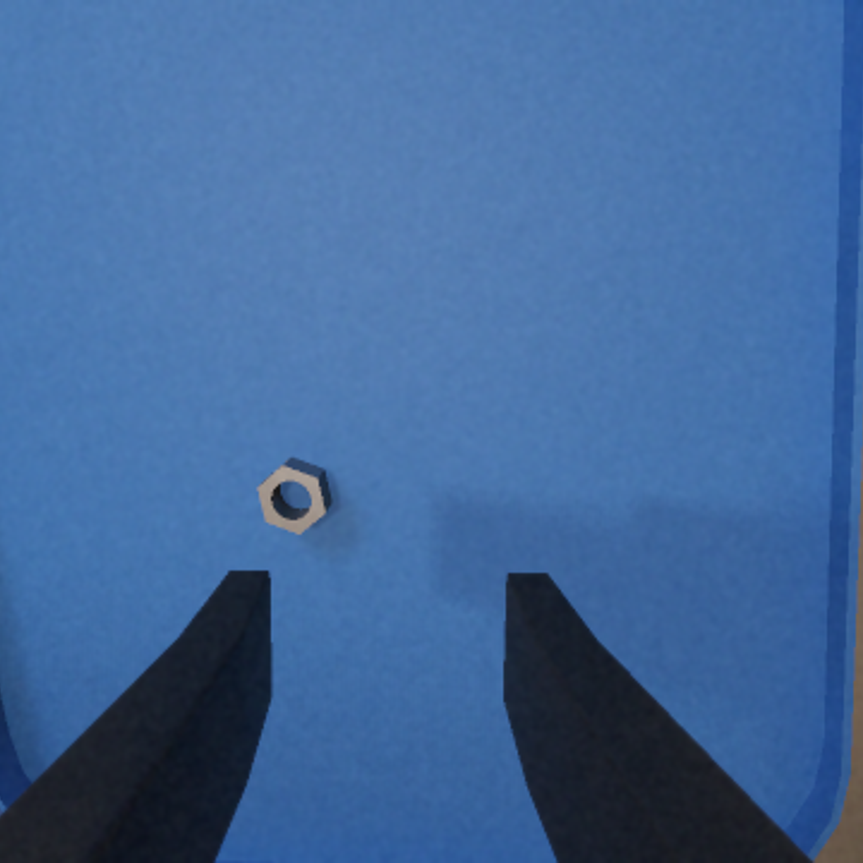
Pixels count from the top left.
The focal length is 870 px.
measured fingertip distance to the nut @ (281, 509) ... 8 centimeters
gripper translation to the tray @ (399, 327) ... 0 centimeters to the right, 5 centimeters up and 8 centimeters forward
forward reach from the jaw tips to the point at (801, 691) ... 7 centimeters
